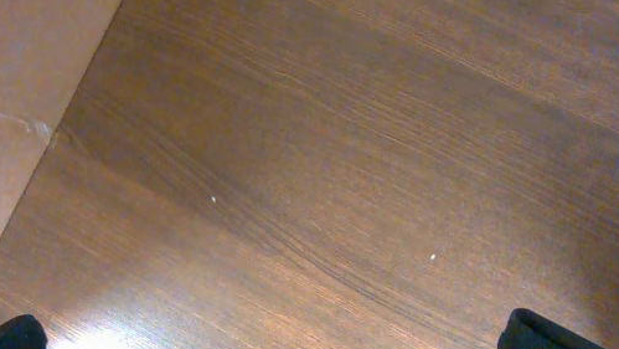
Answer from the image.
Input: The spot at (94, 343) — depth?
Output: 17.5 inches
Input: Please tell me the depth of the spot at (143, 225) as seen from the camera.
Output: 18.0 inches
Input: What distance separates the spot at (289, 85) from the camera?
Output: 18.1 inches
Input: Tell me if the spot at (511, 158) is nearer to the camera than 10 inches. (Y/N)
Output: N
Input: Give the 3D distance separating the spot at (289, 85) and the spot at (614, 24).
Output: 13.6 inches
